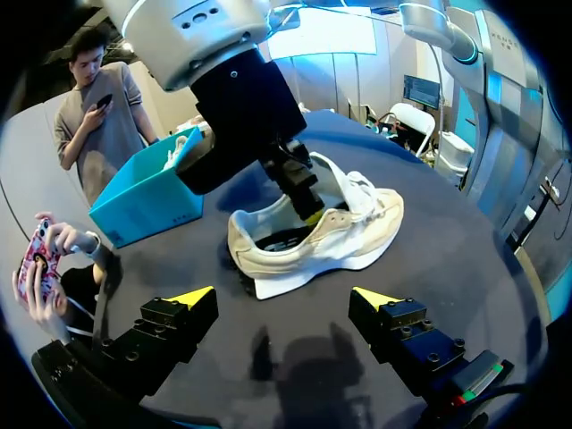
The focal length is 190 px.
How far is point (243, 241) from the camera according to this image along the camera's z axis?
21.1cm

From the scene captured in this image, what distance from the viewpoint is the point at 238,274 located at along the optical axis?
0.288 metres

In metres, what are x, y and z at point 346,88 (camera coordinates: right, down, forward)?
(0.736, -1.556, 1.770)

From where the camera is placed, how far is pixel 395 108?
106.0 centimetres

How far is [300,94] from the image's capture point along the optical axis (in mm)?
1831

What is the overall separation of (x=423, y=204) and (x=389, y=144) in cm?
31.4

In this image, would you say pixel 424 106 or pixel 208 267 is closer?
pixel 208 267

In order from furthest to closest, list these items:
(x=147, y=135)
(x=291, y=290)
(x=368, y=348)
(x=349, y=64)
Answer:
(x=349, y=64) > (x=147, y=135) > (x=291, y=290) > (x=368, y=348)

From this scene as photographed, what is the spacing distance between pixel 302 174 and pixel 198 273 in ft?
0.880

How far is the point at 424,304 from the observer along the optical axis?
197 mm

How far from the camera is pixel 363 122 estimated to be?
1.691 metres

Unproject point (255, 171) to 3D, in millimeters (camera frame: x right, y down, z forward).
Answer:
(-82, -133, 514)

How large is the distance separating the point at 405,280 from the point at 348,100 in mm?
2246

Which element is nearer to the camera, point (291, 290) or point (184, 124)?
point (291, 290)

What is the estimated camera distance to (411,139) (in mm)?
1039

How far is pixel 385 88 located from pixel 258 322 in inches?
107.80

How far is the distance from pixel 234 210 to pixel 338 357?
1.118 feet

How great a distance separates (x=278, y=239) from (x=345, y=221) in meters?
0.106

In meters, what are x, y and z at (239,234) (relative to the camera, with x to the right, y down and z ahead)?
(-0.051, 0.018, 0.212)

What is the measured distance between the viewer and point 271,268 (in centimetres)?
21.8

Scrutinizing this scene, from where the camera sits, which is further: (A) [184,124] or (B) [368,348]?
(A) [184,124]

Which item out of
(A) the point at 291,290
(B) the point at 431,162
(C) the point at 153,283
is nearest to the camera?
(A) the point at 291,290

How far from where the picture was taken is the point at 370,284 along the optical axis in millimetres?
241
